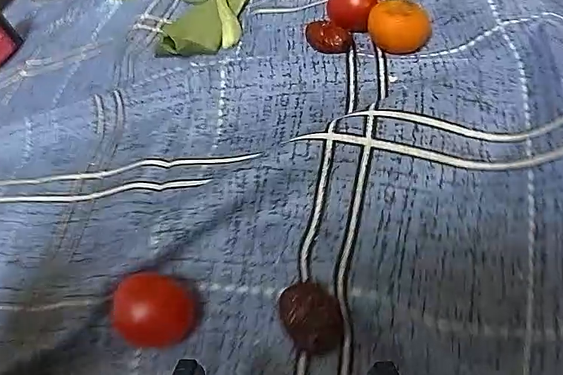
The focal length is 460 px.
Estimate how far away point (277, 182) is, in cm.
18.6
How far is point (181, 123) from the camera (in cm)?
24.0
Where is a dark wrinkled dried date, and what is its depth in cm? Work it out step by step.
Location: (311, 318)
Opposite edges: (299, 283), (323, 353)
Size in the image = √((323 − 299)² + (353 − 283)²) = 74 px
Actual size ≈ 2.6 cm
Depth = focal length × actual size / size in the image = 460 × 2.6 / 74 = 16.2 cm
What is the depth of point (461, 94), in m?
0.188
